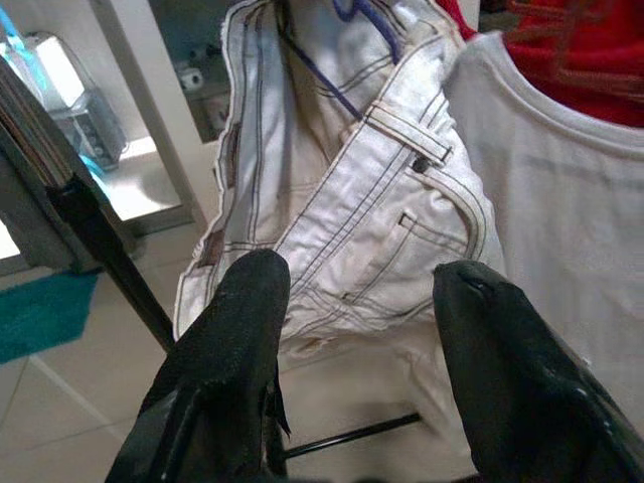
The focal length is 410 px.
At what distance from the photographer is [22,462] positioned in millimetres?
803

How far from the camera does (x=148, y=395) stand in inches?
2.47

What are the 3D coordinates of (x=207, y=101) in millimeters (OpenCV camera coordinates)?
(-252, -309, 855)

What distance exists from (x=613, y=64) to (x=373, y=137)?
0.19 meters

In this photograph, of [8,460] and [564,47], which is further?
[8,460]

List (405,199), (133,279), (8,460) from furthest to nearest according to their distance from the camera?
(8,460) → (133,279) → (405,199)

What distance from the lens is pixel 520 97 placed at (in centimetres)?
24.5

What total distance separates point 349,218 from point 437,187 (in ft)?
0.17

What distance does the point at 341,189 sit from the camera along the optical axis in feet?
0.77

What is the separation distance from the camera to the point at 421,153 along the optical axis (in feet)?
0.70

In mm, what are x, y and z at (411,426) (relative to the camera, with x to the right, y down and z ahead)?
(166, 351, 787)

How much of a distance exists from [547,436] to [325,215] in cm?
19.2

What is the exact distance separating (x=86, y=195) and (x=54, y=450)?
770 millimetres

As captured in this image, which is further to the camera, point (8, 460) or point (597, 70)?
point (8, 460)

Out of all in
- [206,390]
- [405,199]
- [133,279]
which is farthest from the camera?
[133,279]

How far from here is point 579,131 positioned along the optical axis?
0.24 metres

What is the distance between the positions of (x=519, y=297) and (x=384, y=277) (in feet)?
0.53

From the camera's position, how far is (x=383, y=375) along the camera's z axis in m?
0.84

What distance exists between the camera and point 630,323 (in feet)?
0.95

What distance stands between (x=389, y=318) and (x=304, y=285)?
58 millimetres

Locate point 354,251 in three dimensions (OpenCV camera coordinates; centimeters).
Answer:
(1.7, 0.3, 23.4)

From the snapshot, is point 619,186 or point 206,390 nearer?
point 206,390

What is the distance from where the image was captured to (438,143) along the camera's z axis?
212 mm
